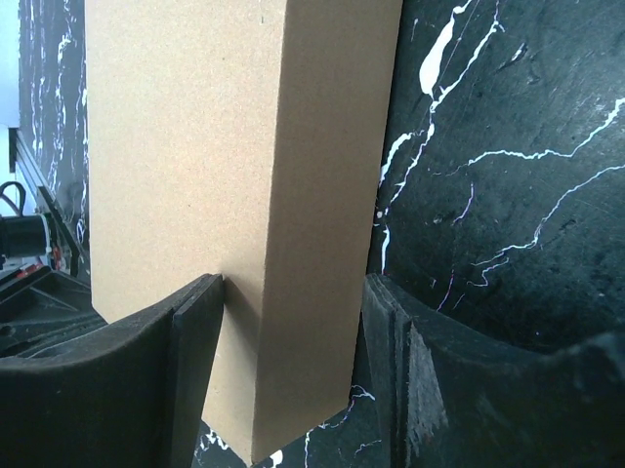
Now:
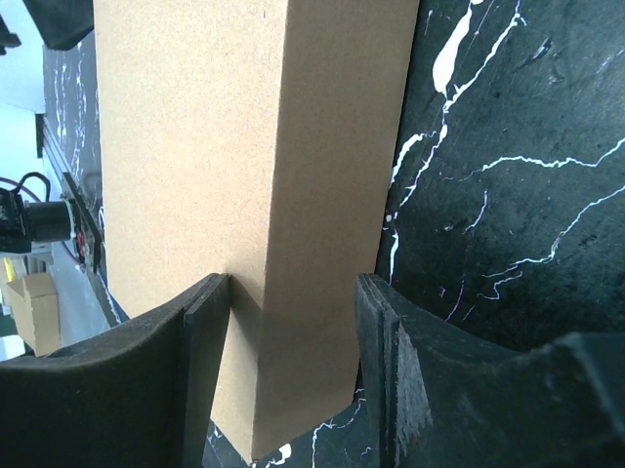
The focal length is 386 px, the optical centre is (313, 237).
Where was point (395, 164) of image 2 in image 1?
[384, 162]
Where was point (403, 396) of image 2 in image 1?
on the gripper
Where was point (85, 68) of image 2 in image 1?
[65, 81]
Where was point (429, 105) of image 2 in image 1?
[416, 106]
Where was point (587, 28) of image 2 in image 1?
[558, 33]
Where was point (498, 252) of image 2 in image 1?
[485, 240]
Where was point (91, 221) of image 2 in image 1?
[68, 235]
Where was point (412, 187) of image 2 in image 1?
[402, 184]
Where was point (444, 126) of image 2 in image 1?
[431, 125]
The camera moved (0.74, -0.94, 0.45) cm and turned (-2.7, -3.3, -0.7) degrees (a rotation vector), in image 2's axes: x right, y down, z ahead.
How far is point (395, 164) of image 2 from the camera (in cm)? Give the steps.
In image 1: (384, 162)
Lens distortion: small
Corrected for the turn = (384, 162) rotated by (2.7, 3.3, 0.7) degrees = (409, 143)
Parallax in y = 143 - 164 = -21 px
Pixels from centre = 143 - 237 = -94 px
Depth = (focal length × move down - pixels from centre × move ahead) / parallax = (386 × (-0.94) - (-94) × 0.45) / (-21) = (-362.84 - (-42.3)) / (-21) = -320.54 / (-21) = 15.3 cm
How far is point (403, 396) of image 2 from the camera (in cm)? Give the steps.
In image 1: it moves with the camera, so can't triangulate
Estimated depth ≈ 8.4 cm
